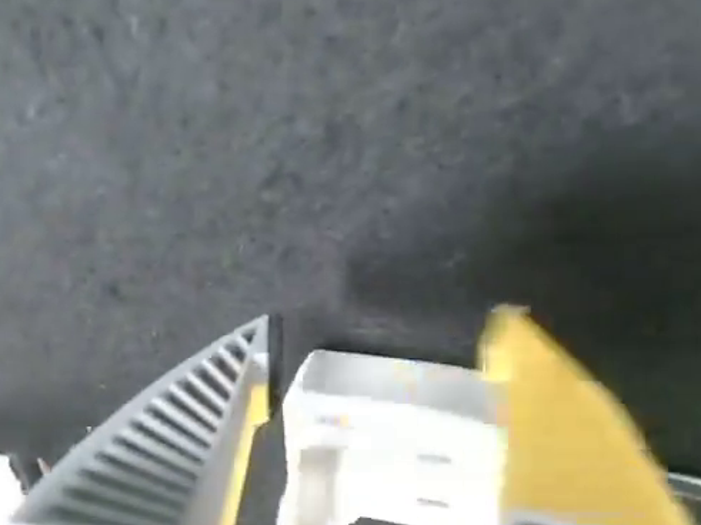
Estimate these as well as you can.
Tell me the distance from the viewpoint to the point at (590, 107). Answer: About 9.9 cm.
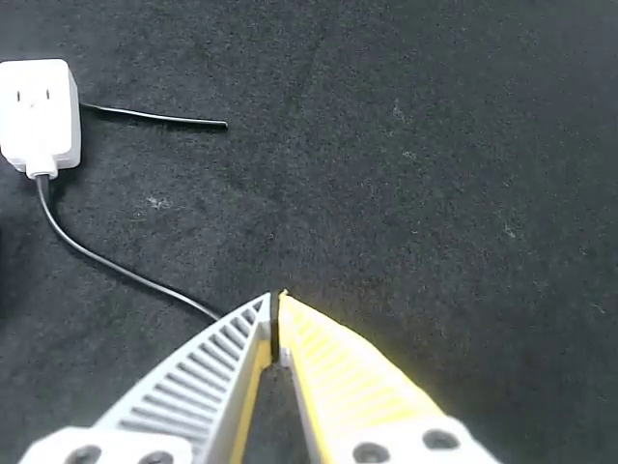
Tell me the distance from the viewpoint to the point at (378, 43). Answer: About 27.3 cm.
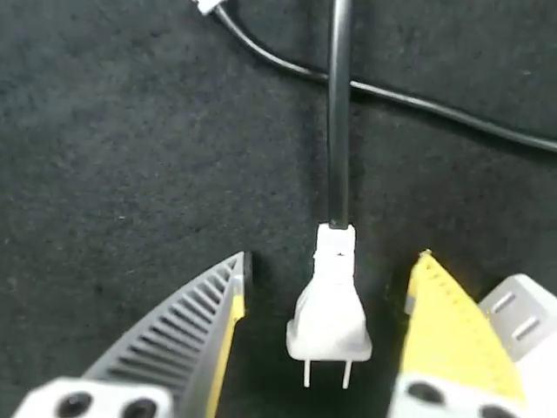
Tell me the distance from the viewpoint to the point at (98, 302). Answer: About 14.3 cm.
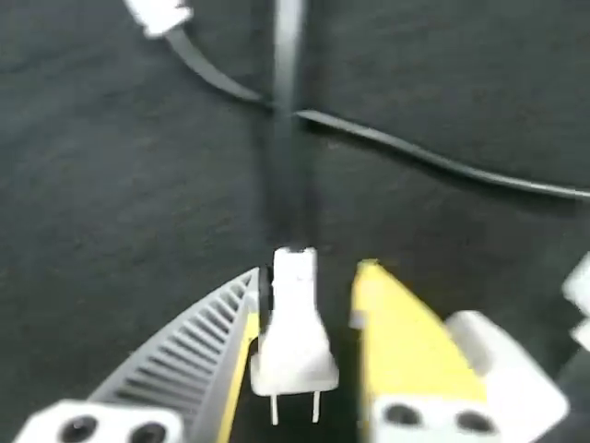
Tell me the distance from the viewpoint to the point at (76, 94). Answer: About 11.4 cm.
